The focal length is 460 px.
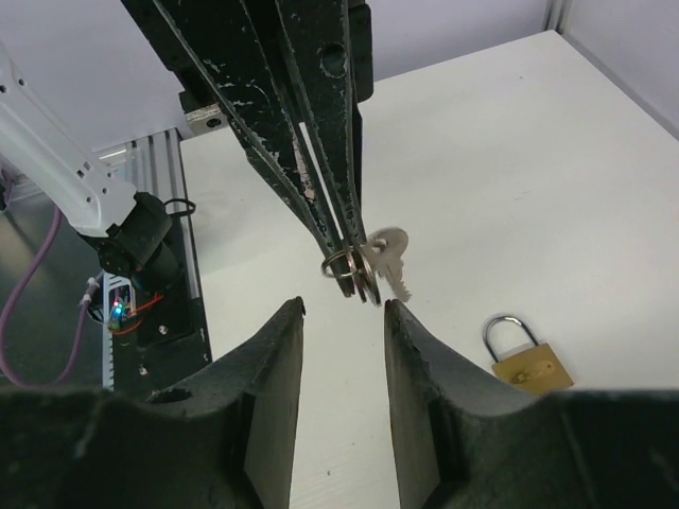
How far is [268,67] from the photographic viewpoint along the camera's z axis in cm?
13.1

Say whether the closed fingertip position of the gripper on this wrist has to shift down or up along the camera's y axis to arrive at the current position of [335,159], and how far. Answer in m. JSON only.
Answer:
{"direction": "up", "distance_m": 0.048}

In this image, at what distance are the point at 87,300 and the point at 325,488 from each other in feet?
1.303

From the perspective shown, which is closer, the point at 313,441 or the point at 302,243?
the point at 313,441

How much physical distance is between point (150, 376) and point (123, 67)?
473mm

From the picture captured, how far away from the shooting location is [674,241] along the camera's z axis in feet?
1.824

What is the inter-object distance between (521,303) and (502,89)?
0.400m

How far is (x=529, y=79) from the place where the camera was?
0.758 metres

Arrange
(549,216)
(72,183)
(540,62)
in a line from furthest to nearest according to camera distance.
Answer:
(540,62)
(549,216)
(72,183)

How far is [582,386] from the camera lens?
0.475 metres

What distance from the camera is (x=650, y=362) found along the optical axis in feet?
1.572

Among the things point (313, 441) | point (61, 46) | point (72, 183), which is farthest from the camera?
point (61, 46)

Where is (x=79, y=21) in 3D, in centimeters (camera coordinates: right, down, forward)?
(-36.1, -32.3, 63.8)

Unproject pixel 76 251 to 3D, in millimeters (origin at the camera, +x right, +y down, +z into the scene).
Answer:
(-382, -4, 671)

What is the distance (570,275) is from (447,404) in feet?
1.804

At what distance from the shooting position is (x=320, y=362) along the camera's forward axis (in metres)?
0.529

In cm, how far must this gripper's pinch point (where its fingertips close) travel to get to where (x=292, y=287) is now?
44.7

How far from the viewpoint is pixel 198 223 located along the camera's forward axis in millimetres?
676

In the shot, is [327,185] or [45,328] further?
[45,328]

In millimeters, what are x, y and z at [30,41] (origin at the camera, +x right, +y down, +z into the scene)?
(-428, -295, 639)

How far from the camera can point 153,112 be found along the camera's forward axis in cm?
78.1

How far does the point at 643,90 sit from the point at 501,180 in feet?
0.992

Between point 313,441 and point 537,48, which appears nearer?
point 313,441

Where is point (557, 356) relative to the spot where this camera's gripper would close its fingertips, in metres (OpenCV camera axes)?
(0.238, 0.095, 0.346)

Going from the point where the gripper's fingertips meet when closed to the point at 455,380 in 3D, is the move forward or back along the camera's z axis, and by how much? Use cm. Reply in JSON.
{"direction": "back", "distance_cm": 6.7}

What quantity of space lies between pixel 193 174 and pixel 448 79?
45.7 centimetres

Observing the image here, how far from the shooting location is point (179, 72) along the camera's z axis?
0.558ft
